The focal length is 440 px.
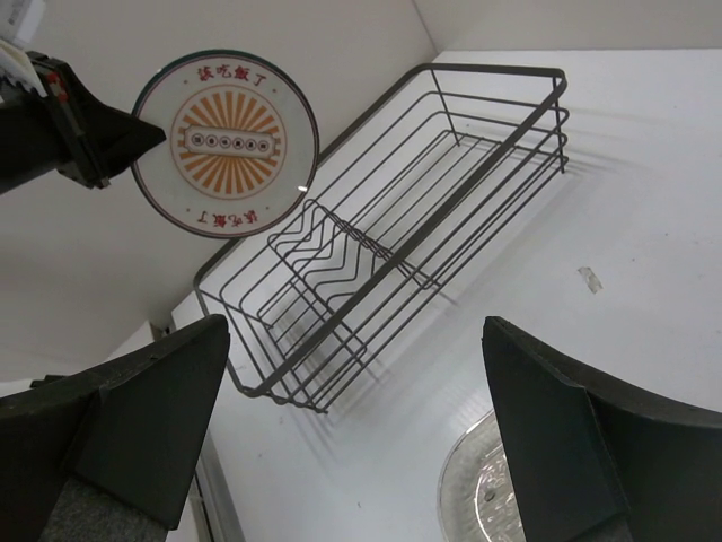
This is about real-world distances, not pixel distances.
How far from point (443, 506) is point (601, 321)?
0.19m

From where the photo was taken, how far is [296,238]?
27.30 inches

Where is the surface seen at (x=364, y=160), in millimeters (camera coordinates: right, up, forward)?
(-10, 177, 733)

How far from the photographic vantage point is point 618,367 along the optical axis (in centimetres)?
32.7

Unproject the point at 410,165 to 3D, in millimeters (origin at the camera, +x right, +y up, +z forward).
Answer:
(57, 149, 648)

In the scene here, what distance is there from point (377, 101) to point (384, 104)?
0.01m

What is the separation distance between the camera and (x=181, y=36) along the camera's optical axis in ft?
2.11

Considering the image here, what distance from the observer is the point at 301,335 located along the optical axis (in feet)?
1.77

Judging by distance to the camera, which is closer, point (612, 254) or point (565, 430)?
point (565, 430)

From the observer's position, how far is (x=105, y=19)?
0.59 metres

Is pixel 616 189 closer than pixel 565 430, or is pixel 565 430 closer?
pixel 565 430

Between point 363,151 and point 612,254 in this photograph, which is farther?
point 363,151

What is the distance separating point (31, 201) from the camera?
2.065ft

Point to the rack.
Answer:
(496,148)

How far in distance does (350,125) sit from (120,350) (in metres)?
0.57

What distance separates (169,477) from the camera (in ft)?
0.35

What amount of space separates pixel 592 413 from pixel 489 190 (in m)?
0.48

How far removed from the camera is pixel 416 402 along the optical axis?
15.76 inches
